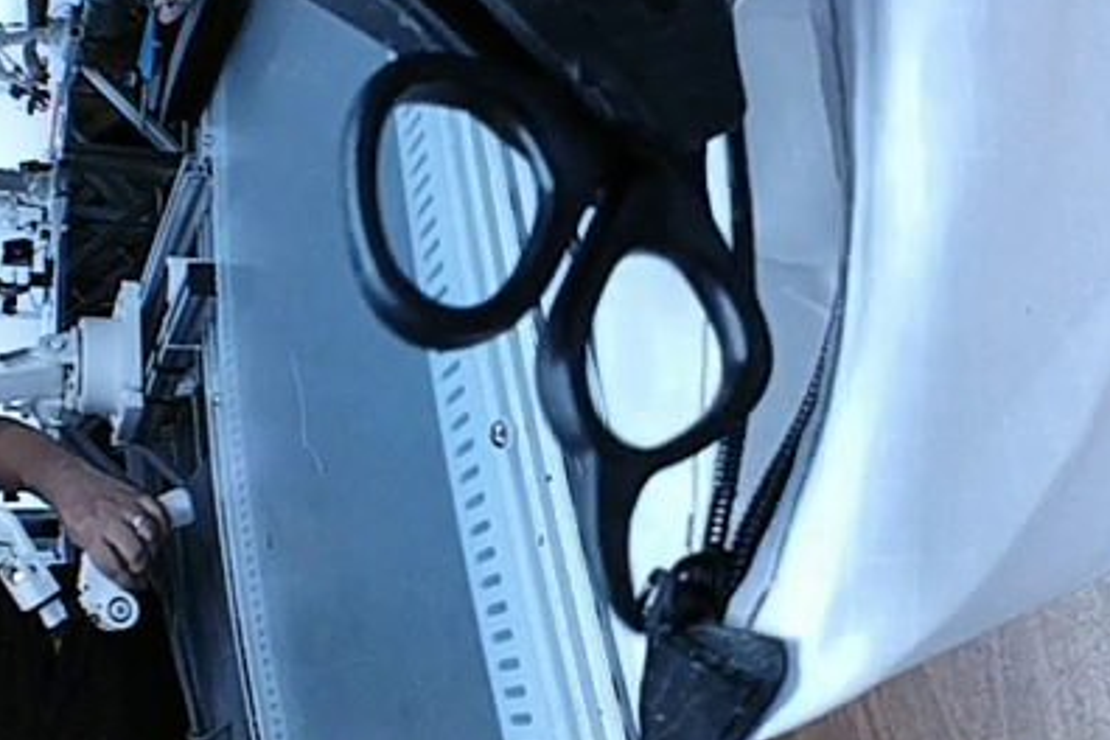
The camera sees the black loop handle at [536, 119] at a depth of 3.8 in.
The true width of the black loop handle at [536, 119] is 1.0 in.
